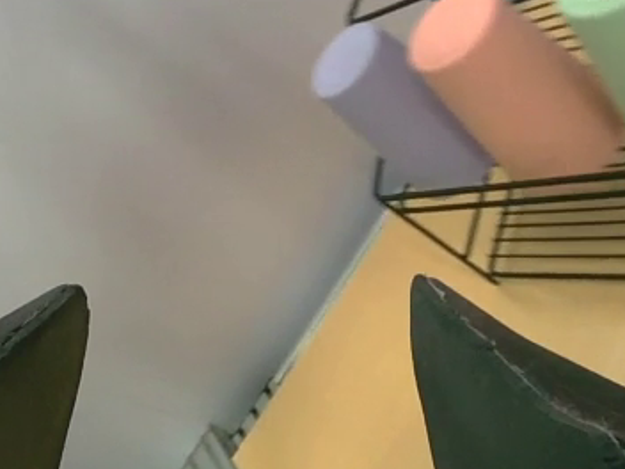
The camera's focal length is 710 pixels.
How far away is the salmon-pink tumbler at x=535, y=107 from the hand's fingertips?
Around 0.302 m.

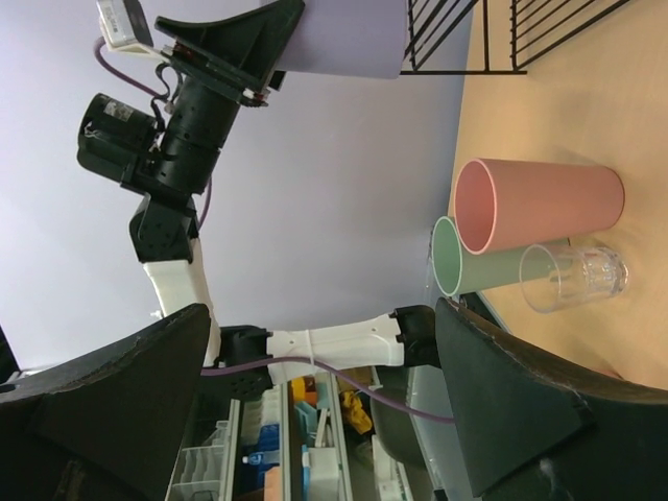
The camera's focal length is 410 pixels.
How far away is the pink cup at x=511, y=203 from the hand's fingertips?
Around 0.240 m.

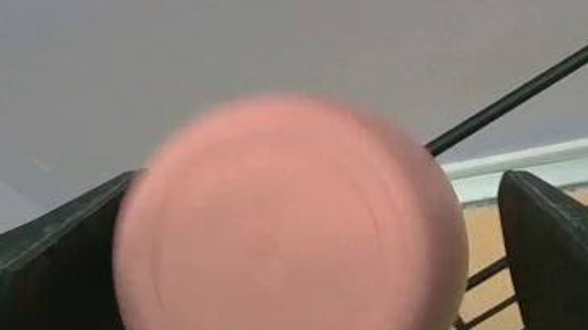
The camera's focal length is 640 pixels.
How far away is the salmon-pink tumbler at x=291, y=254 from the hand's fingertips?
Around 0.045 m.

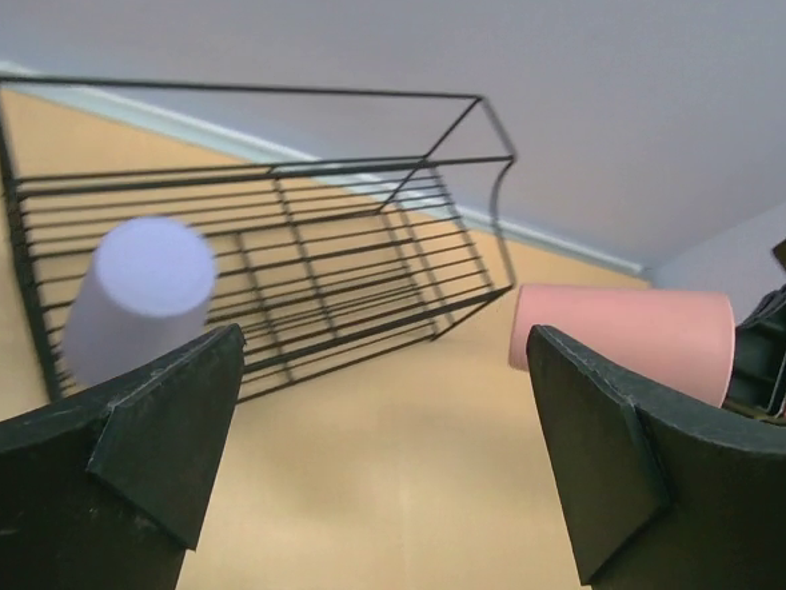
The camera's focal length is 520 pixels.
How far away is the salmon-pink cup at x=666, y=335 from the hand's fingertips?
Around 0.254 m.

